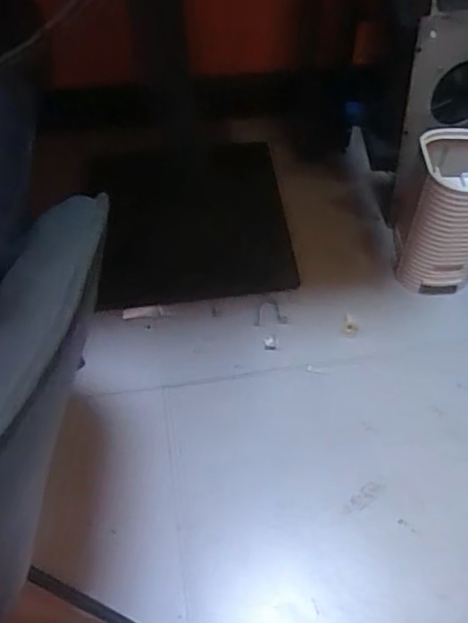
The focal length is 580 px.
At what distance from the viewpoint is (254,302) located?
1.106 m

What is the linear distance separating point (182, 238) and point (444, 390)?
2.158 ft

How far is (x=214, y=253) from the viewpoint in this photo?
4.364ft

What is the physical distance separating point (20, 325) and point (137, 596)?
0.598 meters

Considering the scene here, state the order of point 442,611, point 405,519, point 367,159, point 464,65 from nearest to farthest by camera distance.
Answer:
point 442,611
point 405,519
point 464,65
point 367,159

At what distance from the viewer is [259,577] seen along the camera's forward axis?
32.48 inches

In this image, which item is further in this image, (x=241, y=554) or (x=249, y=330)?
(x=249, y=330)

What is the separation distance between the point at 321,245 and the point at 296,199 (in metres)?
0.126

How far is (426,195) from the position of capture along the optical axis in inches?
37.69

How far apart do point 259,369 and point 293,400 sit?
0.284 ft

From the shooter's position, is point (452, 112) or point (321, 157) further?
point (321, 157)

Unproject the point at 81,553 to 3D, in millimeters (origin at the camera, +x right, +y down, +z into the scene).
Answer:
(-227, 361, 849)

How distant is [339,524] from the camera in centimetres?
87.0

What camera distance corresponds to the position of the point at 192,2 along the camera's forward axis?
50.08 inches

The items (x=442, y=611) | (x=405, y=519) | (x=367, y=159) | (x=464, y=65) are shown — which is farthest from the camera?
(x=367, y=159)

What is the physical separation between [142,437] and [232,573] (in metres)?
0.271

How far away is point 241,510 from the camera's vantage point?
0.902 meters

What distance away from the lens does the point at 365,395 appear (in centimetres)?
98.2

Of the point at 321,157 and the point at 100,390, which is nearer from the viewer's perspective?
the point at 100,390

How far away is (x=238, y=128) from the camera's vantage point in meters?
1.349

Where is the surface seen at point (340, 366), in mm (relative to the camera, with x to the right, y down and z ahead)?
(190, 98, 1019)

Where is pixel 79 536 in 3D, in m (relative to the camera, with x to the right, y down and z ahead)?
(-0.233, 0.340, 0.861)

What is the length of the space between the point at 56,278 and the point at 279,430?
63.5cm
